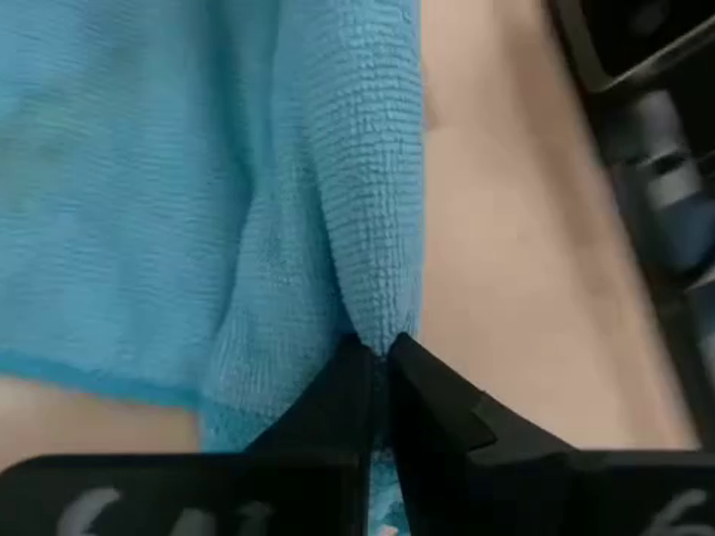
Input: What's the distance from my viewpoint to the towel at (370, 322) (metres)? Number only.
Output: 0.101
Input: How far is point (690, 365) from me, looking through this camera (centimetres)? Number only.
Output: 15.7
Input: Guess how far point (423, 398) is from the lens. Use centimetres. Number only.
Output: 7.4
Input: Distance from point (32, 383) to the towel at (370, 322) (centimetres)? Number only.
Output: 7.5
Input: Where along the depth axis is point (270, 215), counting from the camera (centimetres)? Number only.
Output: 10.8
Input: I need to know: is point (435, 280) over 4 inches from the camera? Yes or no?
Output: yes
